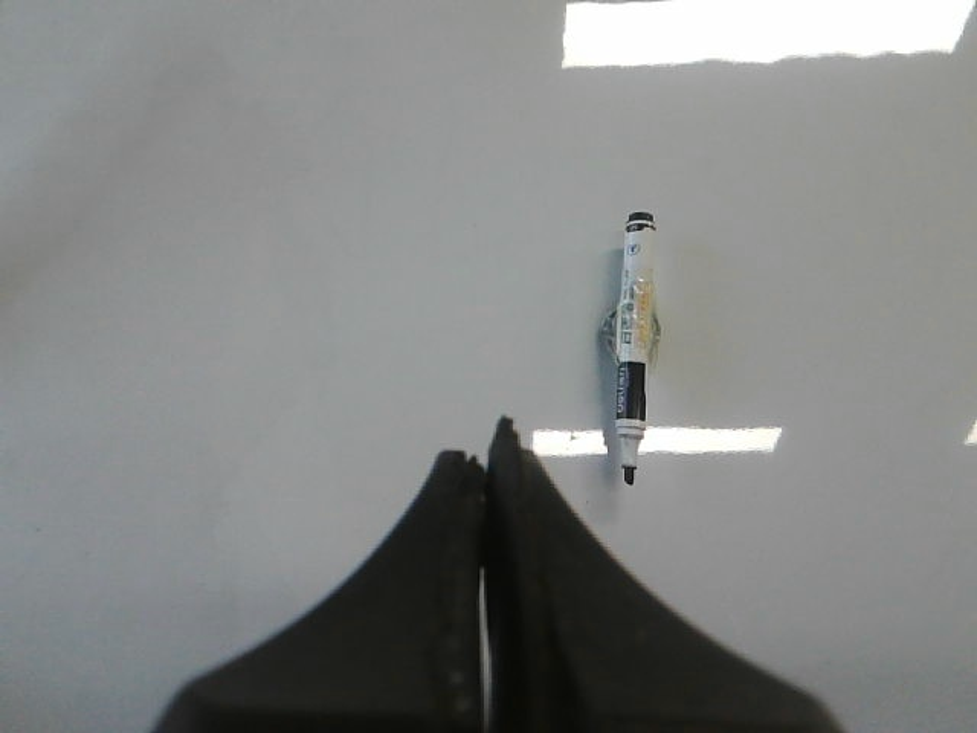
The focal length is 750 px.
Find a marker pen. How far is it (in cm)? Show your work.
Location: (635, 335)
Endpoints: (636, 213), (636, 468)
Apparent span = 468 − 213 = 255 px
True span ≈ 12.8 cm
Depth = focal length × true span / apparent span = 750 × 12.8 / 255 = 37.6 cm
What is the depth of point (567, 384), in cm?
38.4
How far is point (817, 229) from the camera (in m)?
0.404
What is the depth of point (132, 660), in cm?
34.8
